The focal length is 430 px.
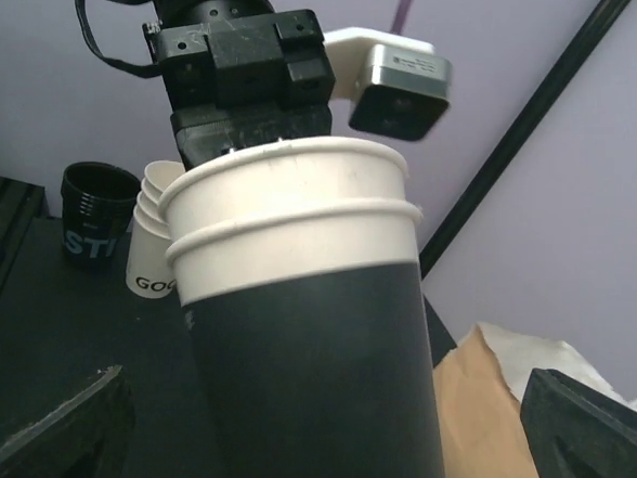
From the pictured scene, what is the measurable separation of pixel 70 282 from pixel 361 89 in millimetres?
466

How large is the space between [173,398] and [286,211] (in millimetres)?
416

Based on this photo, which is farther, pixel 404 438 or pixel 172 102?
pixel 172 102

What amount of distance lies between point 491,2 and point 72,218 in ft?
2.201

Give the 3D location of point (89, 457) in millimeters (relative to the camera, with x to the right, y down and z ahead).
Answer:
(-45, 43, 81)

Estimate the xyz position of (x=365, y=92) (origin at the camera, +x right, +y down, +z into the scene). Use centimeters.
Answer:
(2.2, -6.7, 19.6)

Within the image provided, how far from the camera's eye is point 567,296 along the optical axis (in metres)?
0.661

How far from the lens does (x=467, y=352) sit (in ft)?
0.991

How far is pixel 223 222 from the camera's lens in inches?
4.18

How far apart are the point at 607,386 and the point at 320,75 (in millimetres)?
327

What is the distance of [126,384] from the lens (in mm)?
93

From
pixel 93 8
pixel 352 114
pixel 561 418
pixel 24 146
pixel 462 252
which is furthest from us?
pixel 462 252

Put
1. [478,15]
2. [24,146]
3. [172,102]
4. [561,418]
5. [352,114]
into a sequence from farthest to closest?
1. [478,15]
2. [24,146]
3. [352,114]
4. [172,102]
5. [561,418]

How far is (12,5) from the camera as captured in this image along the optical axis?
49.3cm

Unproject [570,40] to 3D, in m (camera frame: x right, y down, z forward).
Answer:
(0.432, -0.340, 0.727)

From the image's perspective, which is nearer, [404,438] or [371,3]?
[404,438]

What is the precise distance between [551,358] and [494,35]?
1.816 feet

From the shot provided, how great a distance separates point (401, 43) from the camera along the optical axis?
7.58 inches

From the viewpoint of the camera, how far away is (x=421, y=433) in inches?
4.39

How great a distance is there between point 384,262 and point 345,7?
59.2cm

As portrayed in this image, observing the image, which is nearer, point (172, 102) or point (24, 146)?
point (172, 102)

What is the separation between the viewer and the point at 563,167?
0.713 meters

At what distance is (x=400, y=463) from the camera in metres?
0.105
